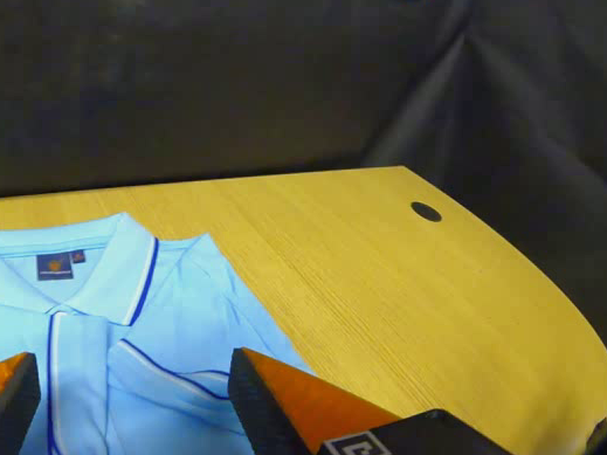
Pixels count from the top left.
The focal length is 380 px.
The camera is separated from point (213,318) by 24.5cm.
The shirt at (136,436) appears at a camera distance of 14.8cm.
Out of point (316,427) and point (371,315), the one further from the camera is point (371,315).
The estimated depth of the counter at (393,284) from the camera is 34.1cm.
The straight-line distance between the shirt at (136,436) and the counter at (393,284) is 25.7cm.
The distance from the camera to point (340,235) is 38.4cm.
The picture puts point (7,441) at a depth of 7.2cm.
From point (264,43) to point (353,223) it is 22.6cm.
